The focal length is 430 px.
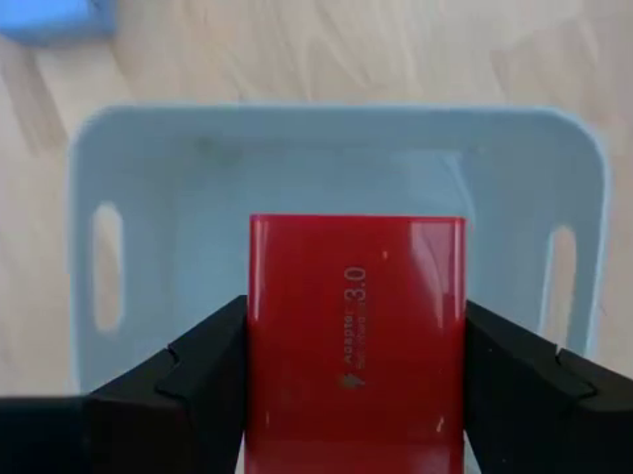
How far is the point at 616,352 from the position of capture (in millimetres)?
229

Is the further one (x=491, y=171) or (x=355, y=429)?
(x=491, y=171)

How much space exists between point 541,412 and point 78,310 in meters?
0.273

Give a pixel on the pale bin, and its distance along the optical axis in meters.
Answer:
(335, 157), 0.236 meters

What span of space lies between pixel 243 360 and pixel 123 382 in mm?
29

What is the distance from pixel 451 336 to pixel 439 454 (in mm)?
23

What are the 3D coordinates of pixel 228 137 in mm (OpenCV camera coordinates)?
(-49, -56, 240)

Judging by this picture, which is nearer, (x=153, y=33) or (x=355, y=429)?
(x=355, y=429)

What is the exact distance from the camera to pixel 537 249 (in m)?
0.228

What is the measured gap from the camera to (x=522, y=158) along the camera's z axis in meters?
0.223

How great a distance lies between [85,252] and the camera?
0.851 feet

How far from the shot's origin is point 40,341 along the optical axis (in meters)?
0.271

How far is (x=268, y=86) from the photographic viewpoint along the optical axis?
0.771 ft

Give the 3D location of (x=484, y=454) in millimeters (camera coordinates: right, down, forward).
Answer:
(32, 42, 82)

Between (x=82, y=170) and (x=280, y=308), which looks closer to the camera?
(x=280, y=308)

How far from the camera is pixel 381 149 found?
0.232 metres

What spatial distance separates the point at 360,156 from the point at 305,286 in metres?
0.160

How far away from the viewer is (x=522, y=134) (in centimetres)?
21.6
